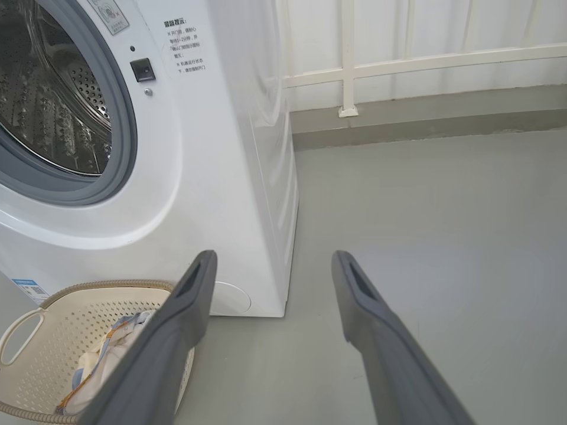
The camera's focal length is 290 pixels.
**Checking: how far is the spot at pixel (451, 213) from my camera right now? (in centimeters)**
69.7

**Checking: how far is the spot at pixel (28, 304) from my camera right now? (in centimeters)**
66.2

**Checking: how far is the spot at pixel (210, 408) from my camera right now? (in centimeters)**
43.6

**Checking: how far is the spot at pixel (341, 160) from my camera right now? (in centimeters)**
97.2

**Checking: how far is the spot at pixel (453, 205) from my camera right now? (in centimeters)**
72.0

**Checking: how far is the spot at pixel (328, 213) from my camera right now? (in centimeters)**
76.6

